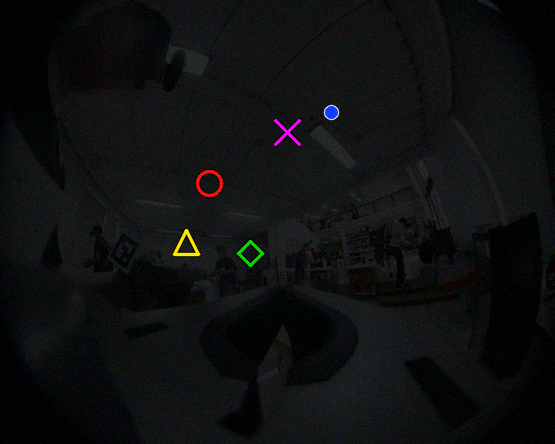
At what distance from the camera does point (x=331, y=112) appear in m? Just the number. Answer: 1.42
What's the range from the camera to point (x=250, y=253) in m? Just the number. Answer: 5.68
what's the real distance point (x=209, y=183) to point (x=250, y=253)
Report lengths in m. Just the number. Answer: 3.89
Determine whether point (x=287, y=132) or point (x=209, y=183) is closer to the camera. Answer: point (x=287, y=132)
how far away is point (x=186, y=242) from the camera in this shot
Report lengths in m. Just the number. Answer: 4.60
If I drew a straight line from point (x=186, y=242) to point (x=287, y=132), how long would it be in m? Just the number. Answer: 5.44
